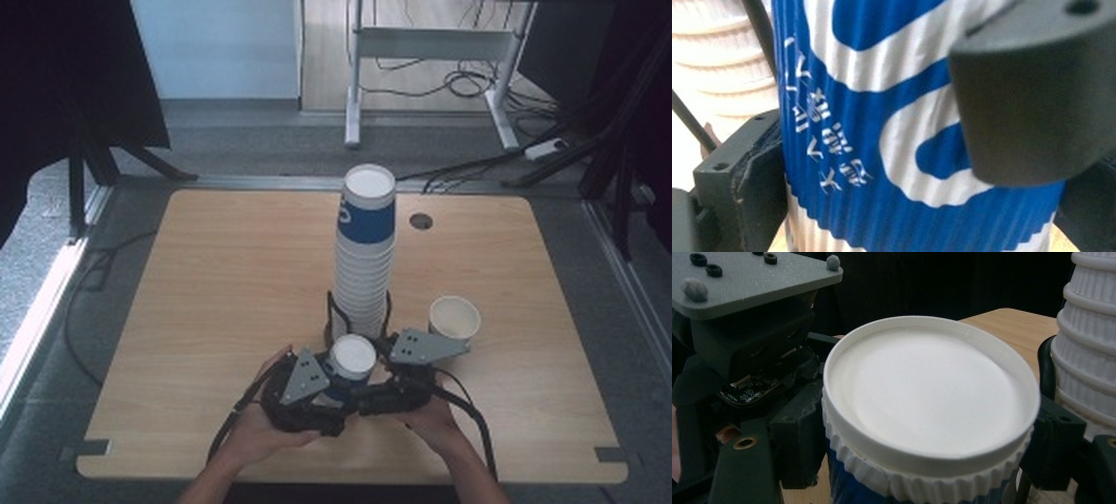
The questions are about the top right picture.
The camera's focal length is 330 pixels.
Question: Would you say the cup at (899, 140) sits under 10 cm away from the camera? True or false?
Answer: true

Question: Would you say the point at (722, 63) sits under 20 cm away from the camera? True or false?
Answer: true

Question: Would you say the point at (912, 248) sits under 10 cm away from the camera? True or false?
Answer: true

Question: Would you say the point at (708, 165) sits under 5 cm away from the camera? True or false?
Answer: false

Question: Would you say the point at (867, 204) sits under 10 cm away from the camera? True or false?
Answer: true

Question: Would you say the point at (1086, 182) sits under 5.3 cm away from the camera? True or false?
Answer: false

